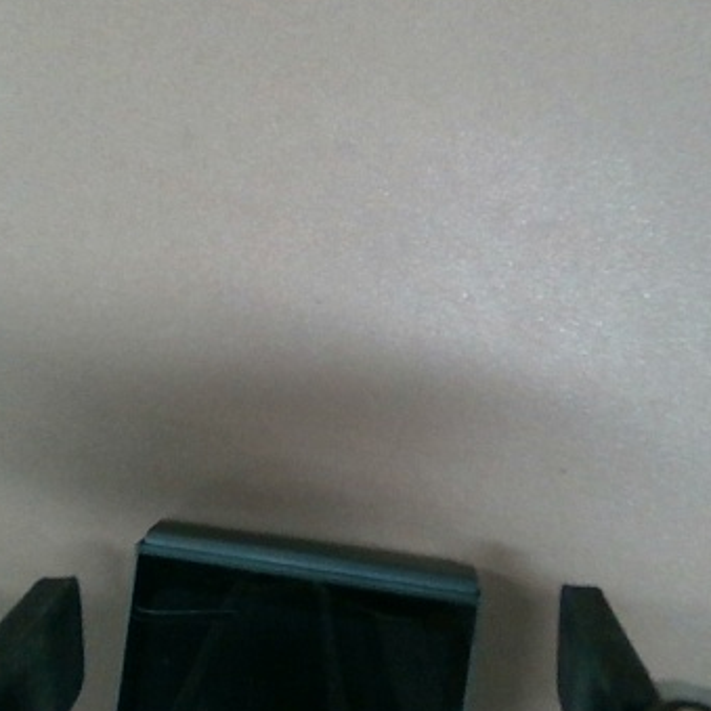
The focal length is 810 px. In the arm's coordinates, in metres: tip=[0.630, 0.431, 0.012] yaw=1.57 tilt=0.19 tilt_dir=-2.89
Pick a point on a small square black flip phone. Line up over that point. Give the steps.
Small square black flip phone: pixel (303, 653)
Spot straight below the gripper: (328, 598)
Gap right in the picture ≈ -0.006 m
Gap up in the picture ≈ -0.012 m
Picture right, in the arm's axes = (cos(yaw), sin(yaw)) = (cos(1.57), sin(1.57)) = (0.001, 1.000)
Picture up, in the arm's axes = (-sin(yaw), cos(yaw)) = (-1.000, 0.001)
Move = gap right · picture right + gap up · picture up = -0.006 · (0.001, 1.000) + (-0.012) · (-1.000, 0.001) = (0.012, -0.006) m
Target = tip + move = (0.630, 0.431) + (0.012, -0.006) = (0.642, 0.425) m
Distance to move = √(0.012² + (-0.006)²) = 0.013 m
Lined up to begin with (within 0.02 m)? 0.013 < 0.02, so yes
